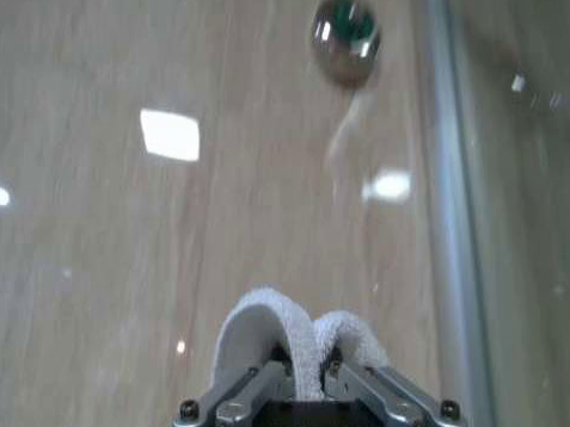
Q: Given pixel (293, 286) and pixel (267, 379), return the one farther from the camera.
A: pixel (293, 286)
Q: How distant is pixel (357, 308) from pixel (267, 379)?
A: ~24.8 cm
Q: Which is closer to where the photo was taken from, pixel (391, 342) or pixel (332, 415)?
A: pixel (332, 415)
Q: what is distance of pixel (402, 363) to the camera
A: ~36.1 cm
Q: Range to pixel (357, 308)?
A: ~37.0 cm
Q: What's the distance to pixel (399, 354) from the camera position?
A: ~36.3 cm
